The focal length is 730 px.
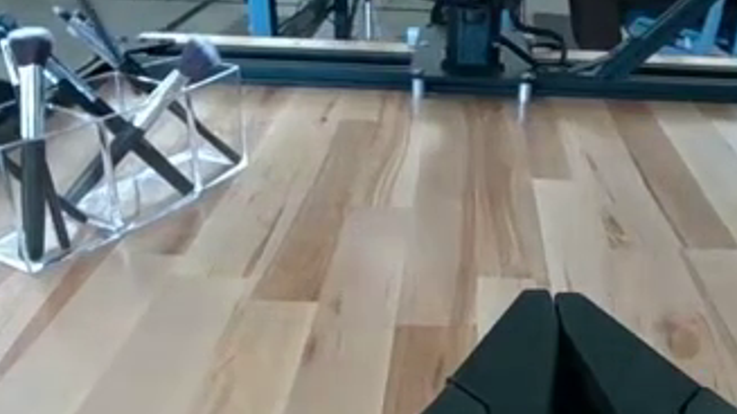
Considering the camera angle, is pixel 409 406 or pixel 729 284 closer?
pixel 409 406

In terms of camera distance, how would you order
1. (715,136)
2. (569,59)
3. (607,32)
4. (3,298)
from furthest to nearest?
1. (607,32)
2. (569,59)
3. (715,136)
4. (3,298)

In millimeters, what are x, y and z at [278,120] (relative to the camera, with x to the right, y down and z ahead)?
(-75, -75, 658)

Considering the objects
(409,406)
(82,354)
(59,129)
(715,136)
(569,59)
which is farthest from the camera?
(569,59)

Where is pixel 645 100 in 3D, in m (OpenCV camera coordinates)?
(0.282, -0.110, 0.710)

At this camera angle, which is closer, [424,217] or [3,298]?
[3,298]

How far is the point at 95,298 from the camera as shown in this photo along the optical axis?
1.387 feet

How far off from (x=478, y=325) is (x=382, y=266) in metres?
0.079

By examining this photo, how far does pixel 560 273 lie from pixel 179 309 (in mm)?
214

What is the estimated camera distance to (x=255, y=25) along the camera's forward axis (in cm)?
177.5

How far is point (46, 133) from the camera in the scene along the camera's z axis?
0.452 m

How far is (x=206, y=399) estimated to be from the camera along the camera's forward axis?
0.346m

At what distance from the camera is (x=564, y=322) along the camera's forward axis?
0.090m

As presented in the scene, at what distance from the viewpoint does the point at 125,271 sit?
445mm

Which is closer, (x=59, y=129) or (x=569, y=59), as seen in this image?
(x=59, y=129)

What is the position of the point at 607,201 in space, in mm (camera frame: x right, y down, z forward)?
(173, -4, 509)

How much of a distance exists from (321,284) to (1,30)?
238mm

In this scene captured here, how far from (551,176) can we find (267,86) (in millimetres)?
316

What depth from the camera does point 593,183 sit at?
1.763 feet

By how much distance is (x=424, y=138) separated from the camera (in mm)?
620

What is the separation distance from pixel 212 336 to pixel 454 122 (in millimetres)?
338

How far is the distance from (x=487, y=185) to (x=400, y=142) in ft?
0.350

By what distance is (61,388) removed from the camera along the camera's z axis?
358mm
